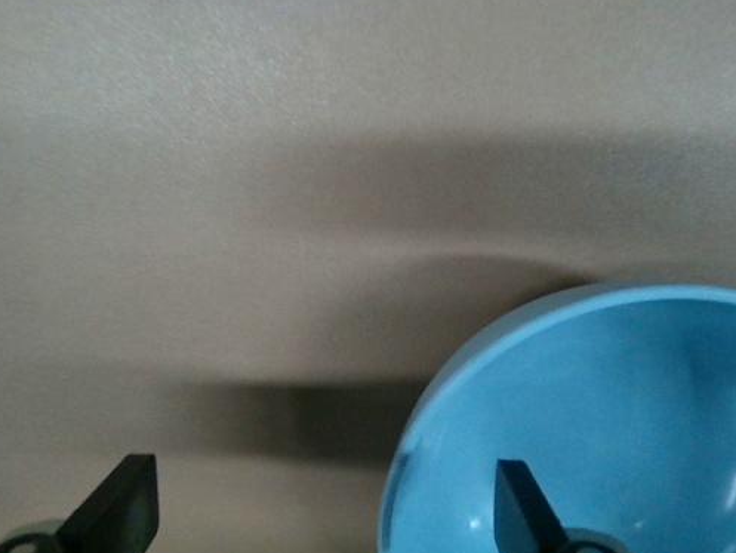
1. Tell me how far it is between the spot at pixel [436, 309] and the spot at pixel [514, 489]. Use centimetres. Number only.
6.9
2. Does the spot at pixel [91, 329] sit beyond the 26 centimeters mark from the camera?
no
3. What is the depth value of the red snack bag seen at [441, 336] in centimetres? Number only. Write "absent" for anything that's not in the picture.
absent
